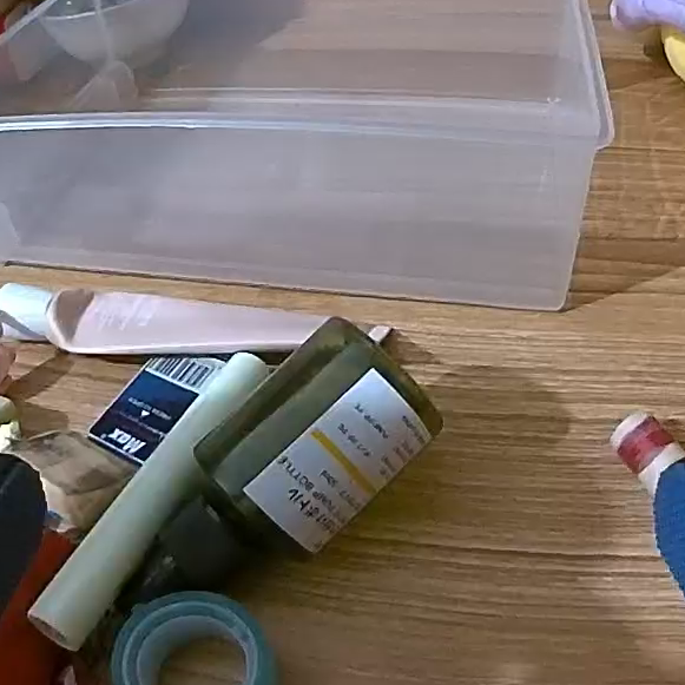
Q1. If the camera were centred on the dark green bottle seen at (335, 422) and should pan to centre the blue tape roll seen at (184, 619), which pan direction would be an error, left or right?
Options: left | right
A1. right

Q2. Sweeping your eyes across the image from right to left, which do you reach first, the blue tape roll or the dark green bottle seen at (335, 422)?
Options: the dark green bottle | the blue tape roll
A2. the dark green bottle

